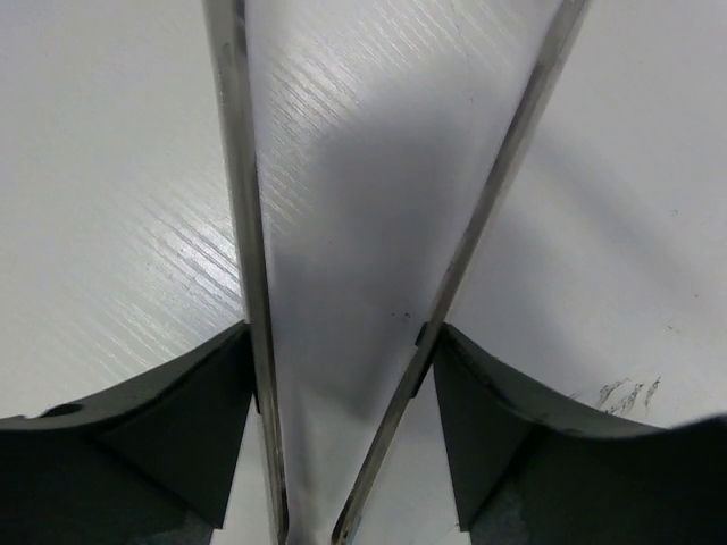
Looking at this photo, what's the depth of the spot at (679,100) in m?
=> 0.130
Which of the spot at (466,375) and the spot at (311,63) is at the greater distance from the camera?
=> spot at (311,63)
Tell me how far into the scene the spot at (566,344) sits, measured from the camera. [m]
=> 0.152
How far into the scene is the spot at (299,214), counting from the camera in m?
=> 0.142
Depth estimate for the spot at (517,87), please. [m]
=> 0.130
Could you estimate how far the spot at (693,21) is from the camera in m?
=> 0.124
